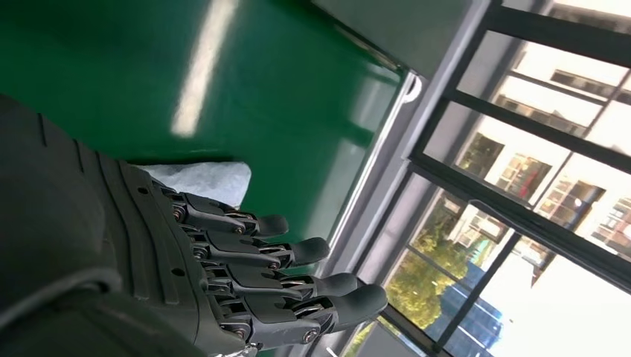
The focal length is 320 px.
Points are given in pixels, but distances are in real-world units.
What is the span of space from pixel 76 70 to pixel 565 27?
267.3 centimetres

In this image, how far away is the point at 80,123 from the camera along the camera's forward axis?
1.118 feet

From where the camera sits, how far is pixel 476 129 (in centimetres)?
247.1

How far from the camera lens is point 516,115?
230.8 centimetres

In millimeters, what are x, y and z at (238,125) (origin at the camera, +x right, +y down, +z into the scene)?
(-115, -86, 481)

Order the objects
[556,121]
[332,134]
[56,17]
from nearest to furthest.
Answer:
[56,17]
[332,134]
[556,121]

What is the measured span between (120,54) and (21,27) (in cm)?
7.7

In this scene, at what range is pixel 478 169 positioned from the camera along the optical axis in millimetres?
2491

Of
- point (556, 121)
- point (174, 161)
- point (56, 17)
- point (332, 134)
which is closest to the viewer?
point (56, 17)

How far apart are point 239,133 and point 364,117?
302 millimetres

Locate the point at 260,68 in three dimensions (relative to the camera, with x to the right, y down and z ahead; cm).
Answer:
(-7.8, -16.3, 45.6)

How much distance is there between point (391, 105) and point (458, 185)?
6.627 feet

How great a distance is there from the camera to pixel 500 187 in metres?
2.413

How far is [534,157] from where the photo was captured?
2.276 m

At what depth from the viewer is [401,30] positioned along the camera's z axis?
521 millimetres

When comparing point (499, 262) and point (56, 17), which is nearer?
point (56, 17)

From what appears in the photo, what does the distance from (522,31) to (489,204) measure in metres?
1.229

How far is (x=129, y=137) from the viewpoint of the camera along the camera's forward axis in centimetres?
38.2

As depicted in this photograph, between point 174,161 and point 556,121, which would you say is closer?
point 174,161

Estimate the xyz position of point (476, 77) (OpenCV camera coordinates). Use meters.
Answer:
(1.234, -0.806, 2.438)

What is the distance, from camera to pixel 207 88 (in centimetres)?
41.9

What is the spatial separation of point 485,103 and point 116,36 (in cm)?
259.9

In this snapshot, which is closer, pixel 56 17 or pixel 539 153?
pixel 56 17
